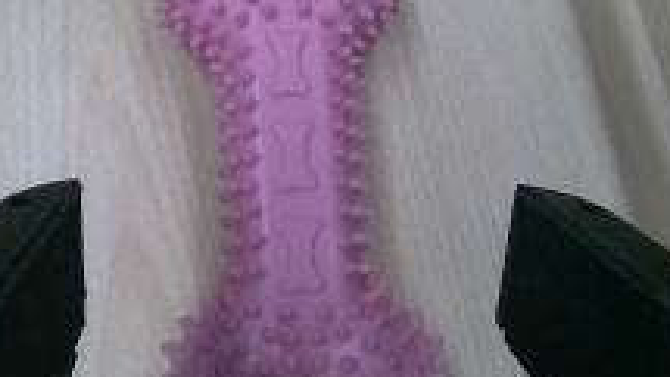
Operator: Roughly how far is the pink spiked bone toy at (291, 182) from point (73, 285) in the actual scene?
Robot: About 6.0 centimetres apart.
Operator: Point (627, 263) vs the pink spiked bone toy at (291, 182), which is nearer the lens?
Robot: Point (627, 263), I think.
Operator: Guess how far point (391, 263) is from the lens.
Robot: Depth: 16.8 centimetres.
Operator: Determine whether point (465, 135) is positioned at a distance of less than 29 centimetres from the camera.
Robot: yes
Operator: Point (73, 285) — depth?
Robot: 8.9 centimetres, roughly.
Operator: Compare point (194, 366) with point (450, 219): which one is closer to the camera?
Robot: Point (194, 366) sits closer.
